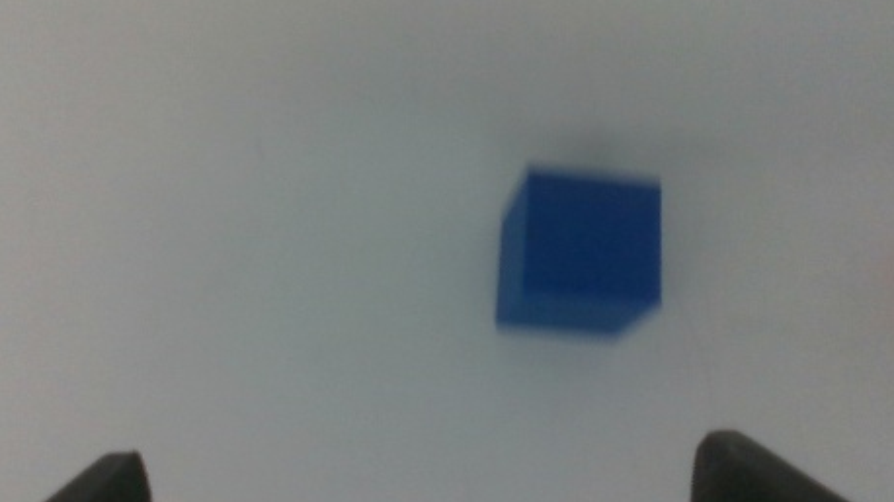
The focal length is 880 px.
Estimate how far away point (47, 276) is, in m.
0.34
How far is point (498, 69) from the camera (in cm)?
38.8
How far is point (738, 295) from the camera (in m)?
0.36
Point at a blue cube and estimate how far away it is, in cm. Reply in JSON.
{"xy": [578, 249], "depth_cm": 30.8}
